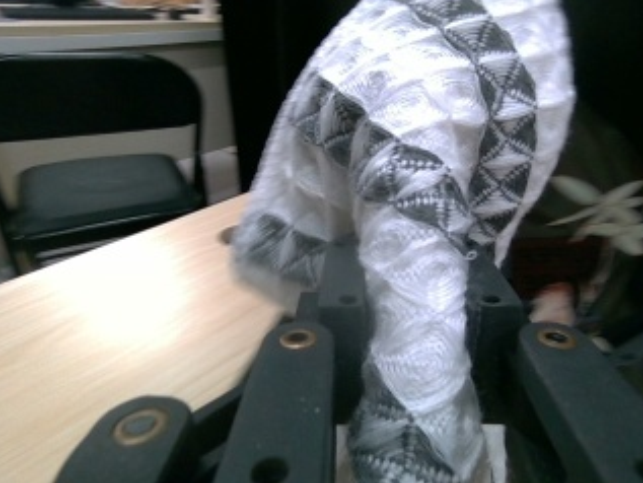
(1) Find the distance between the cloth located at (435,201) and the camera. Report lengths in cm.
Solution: 8.1 cm
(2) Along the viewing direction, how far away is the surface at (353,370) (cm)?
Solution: 8.1 cm
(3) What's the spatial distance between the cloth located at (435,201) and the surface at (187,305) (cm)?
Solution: 37.1 cm
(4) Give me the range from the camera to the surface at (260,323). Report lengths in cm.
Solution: 39.7 cm
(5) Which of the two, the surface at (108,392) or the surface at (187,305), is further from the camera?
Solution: the surface at (187,305)
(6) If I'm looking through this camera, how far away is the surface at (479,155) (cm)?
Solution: 9.1 cm
